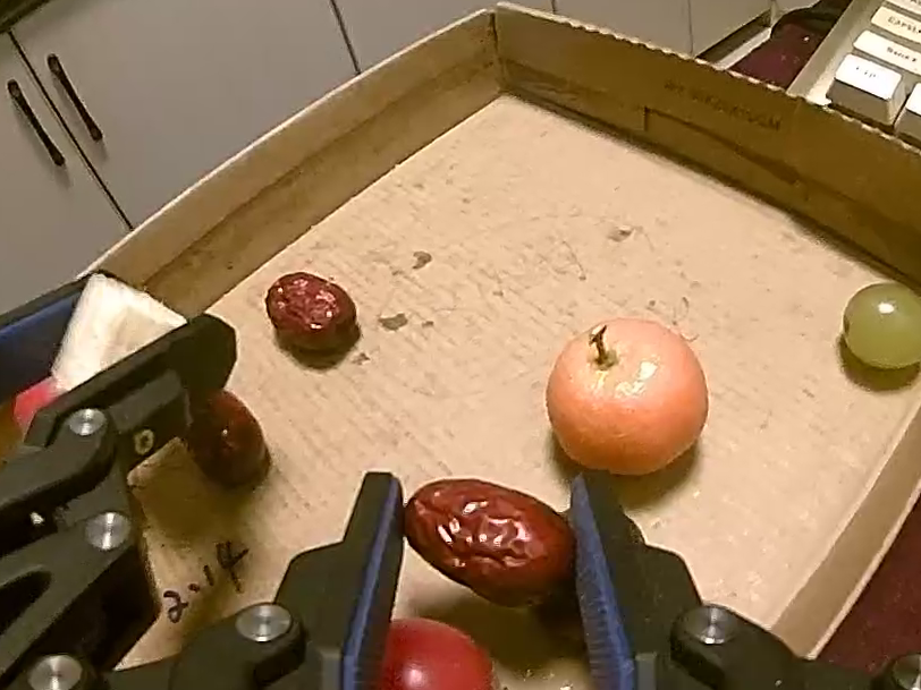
Operator: Of the two, the wrinkled red date seen at [498, 542] and the tray seen at [530, 178], which one is farther back?
Robot: the tray
Operator: Teleop here, how wide is the wrinkled red date seen at [498, 542] so I can set the jaws? Use cm.
Robot: 2 centimetres
Operator: Sanity check: how long is the wrinkled red date seen at [498, 542] really? Use cm.
Robot: 3 centimetres
